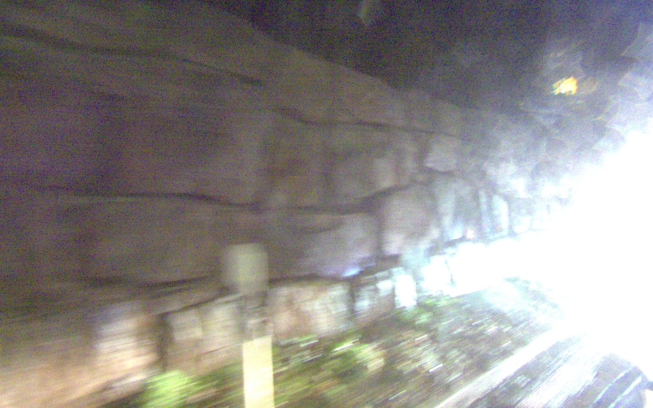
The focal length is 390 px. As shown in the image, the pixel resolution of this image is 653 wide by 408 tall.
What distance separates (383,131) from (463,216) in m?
1.79

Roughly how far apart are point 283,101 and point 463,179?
119 inches

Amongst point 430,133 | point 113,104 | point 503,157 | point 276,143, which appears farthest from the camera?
point 503,157

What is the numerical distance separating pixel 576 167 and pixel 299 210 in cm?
794

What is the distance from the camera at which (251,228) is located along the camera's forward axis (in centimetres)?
284

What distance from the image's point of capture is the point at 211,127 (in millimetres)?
2609

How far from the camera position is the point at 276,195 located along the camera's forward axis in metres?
3.05

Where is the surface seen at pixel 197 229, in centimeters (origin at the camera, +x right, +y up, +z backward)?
(-85, -16, -252)

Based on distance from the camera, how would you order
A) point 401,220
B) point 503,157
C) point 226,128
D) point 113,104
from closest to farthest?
point 113,104, point 226,128, point 401,220, point 503,157

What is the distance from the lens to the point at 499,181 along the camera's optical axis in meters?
5.76

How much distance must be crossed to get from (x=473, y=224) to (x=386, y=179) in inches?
71.0

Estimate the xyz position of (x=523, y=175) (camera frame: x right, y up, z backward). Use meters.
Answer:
(3.25, 0.46, -6.56)

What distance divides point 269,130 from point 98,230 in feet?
4.56

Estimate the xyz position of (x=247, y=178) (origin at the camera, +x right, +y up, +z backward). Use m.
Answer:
(-0.58, 0.18, -2.82)

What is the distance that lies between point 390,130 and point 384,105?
262 mm

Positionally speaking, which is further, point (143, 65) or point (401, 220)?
point (401, 220)

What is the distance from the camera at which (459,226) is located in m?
4.93

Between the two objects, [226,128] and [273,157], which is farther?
[273,157]

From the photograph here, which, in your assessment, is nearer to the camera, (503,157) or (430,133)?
(430,133)

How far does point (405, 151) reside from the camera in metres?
4.19

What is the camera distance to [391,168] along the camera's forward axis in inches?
158

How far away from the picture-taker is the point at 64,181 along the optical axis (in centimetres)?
206

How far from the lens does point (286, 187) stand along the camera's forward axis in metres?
3.13
